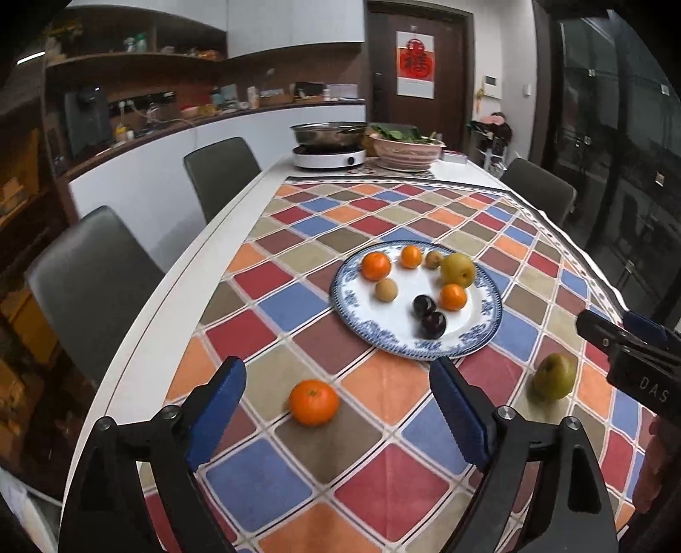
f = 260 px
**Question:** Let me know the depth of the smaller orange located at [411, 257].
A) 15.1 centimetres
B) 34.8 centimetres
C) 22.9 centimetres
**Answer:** B

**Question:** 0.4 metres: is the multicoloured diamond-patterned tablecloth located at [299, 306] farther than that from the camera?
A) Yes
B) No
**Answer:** B

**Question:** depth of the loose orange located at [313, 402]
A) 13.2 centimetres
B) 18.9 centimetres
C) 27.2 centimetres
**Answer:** B

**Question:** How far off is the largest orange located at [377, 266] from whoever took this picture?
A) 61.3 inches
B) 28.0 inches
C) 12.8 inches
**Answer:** C

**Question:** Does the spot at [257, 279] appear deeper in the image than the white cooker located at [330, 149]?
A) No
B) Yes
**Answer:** A

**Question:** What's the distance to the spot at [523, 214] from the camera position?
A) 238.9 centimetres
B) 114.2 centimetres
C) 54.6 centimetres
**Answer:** C

